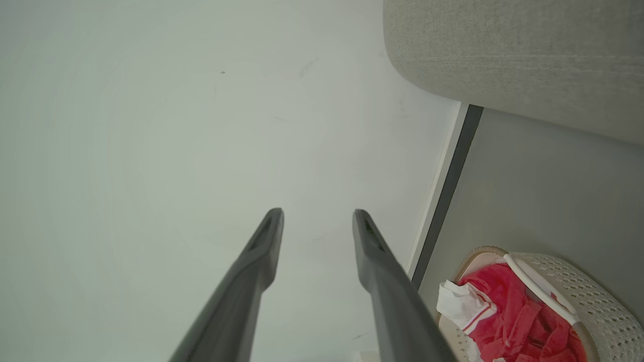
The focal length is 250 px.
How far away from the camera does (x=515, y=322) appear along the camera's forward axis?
355mm

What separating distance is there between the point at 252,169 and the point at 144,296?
52.3cm

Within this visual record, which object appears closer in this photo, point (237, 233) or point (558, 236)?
point (558, 236)

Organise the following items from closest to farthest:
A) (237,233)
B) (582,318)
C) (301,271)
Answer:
(582,318)
(237,233)
(301,271)

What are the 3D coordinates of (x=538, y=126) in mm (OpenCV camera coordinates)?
(427, -143, 458)

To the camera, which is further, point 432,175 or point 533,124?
point 432,175

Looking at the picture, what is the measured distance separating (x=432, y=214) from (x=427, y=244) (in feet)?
0.373

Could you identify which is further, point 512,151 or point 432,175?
point 432,175

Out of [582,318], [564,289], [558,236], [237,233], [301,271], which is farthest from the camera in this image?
[301,271]

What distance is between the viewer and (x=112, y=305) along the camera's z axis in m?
0.703

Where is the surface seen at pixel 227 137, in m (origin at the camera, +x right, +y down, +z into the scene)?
(-0.205, -0.140, 0.541)

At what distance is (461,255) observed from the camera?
656 millimetres

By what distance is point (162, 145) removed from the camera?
528mm

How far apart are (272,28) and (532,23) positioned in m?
0.445

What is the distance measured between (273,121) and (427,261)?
25.31 inches

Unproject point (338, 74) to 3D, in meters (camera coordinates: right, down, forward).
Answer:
(0.039, -0.266, 0.513)

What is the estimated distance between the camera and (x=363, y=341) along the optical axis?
0.955 metres

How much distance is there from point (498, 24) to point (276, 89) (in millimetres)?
422

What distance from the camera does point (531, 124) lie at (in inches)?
18.58

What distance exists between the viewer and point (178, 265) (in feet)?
2.215

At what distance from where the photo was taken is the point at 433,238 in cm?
75.3

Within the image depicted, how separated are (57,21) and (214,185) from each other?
1.338ft

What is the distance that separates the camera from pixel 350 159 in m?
0.603
